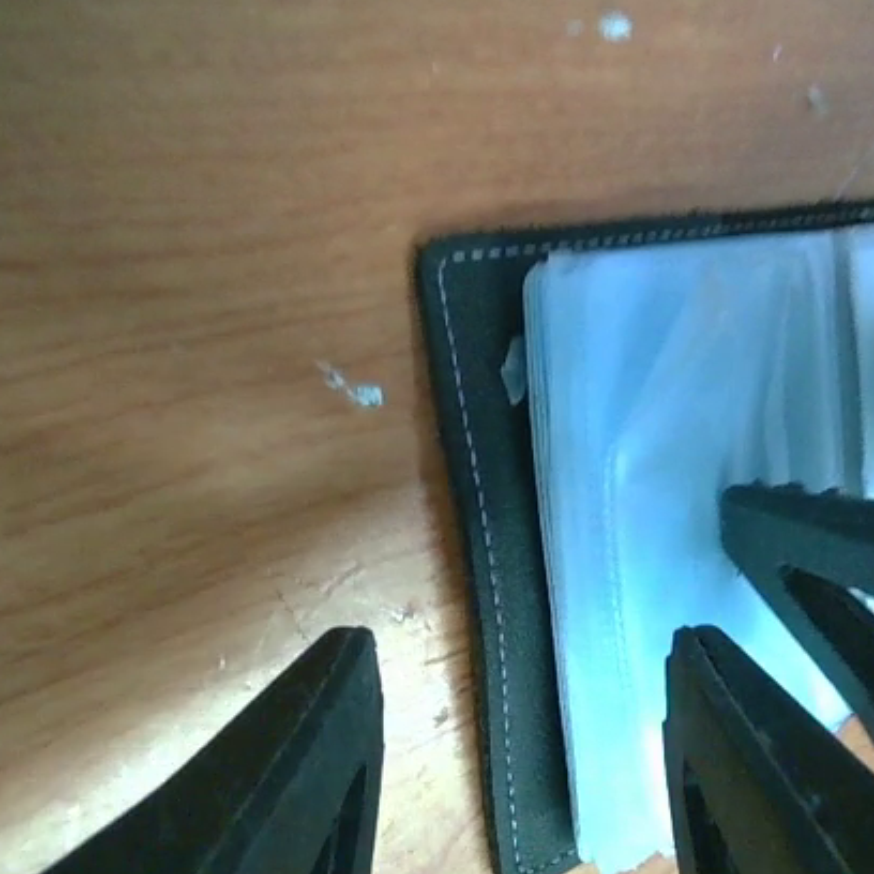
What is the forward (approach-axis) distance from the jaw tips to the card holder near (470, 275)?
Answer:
0.046 metres
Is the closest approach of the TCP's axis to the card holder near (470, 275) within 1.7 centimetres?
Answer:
no
